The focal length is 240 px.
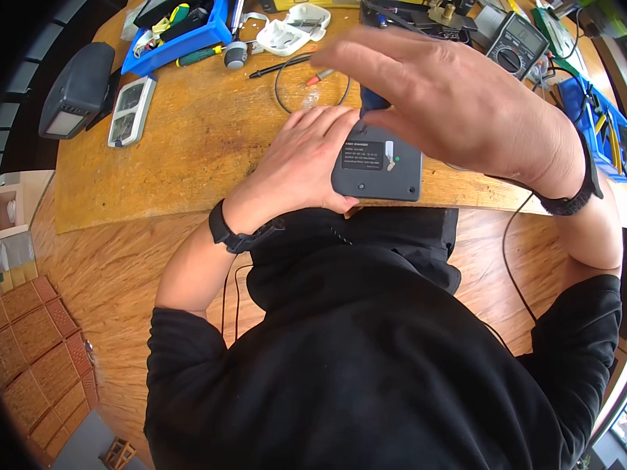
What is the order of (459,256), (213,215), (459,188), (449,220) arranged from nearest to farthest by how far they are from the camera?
(213,215), (459,188), (449,220), (459,256)

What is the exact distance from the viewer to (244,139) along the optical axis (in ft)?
1.10

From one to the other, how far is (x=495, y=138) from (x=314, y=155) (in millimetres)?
187

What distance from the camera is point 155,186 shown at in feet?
1.20

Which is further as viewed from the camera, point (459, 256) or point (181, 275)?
point (459, 256)

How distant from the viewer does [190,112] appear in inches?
13.43

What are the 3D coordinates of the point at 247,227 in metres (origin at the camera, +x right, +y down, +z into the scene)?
(-0.074, -0.009, 0.263)

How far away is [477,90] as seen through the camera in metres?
0.09

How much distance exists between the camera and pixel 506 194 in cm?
30.6

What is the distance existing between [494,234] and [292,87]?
1.28m

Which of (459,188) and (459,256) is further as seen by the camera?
(459,256)

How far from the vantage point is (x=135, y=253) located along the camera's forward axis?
53.43 inches

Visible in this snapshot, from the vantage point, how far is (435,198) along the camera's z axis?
1.052ft

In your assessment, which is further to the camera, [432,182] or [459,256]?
[459,256]

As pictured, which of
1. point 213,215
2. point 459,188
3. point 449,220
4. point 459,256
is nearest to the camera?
point 213,215

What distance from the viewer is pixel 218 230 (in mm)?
258

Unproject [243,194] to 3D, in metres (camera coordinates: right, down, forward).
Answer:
(-0.078, -0.045, 0.256)

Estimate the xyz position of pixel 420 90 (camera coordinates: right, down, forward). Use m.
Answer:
(0.052, -0.076, 0.098)

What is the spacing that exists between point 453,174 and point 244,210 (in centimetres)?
30.0

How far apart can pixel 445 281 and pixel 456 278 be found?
0.03 meters

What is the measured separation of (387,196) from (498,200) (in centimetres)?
20.7

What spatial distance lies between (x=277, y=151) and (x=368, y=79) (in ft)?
0.56

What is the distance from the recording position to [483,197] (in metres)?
0.31
